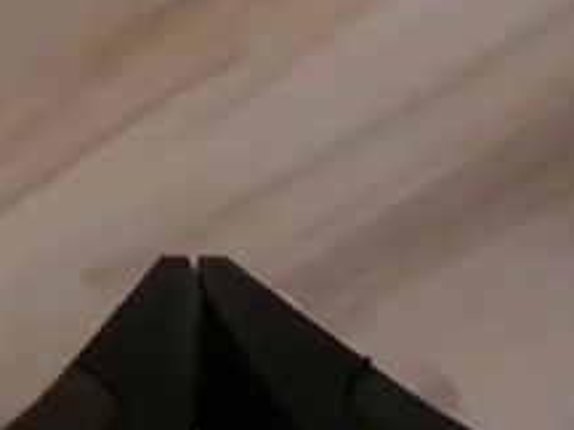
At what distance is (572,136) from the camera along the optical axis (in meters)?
0.269

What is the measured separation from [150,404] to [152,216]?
19.8cm

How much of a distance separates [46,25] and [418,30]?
107 mm

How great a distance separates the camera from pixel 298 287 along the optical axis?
0.908 ft

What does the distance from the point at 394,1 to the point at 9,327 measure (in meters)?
0.156

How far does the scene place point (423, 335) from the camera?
287mm

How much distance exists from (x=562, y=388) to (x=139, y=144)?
0.156 m

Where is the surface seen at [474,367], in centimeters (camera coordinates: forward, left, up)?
(29.2, -5.7, -4.8)

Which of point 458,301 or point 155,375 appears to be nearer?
point 155,375

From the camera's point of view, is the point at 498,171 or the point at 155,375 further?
the point at 498,171

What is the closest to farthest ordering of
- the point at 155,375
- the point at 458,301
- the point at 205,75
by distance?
the point at 155,375 → the point at 205,75 → the point at 458,301

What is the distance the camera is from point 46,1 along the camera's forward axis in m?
0.238

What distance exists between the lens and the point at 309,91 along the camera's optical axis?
25.5 cm

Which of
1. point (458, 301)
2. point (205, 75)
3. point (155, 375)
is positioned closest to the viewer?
point (155, 375)

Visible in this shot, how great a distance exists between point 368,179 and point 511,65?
2.04 inches

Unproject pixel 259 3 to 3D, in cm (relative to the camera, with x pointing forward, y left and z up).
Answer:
(24.5, 0.8, 6.0)

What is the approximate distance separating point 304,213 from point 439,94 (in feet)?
0.173

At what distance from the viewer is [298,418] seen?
6.8 cm

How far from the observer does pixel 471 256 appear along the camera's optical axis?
0.279 meters

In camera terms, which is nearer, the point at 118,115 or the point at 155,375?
the point at 155,375

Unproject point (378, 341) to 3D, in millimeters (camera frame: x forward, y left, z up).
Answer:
(286, -27, -40)

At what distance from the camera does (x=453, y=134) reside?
0.867ft

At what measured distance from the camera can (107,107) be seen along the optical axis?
250mm
